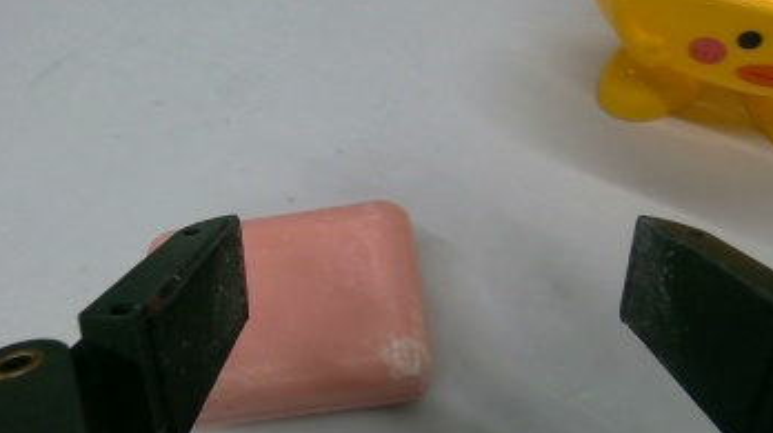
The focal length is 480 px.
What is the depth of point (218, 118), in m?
0.202
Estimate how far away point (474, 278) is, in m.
0.151
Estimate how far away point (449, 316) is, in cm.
14.5
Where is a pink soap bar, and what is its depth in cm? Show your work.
Position in the image: (332, 347)
Opposite edges: (293, 214), (318, 412)
Apparent size = √((318 - 293)² + (412 - 214)²) = 200 px
Physical size ≈ 5.2 cm
Distance = focal length · physical size / apparent size = 480 · 5.2 / 200 = 12.5 cm
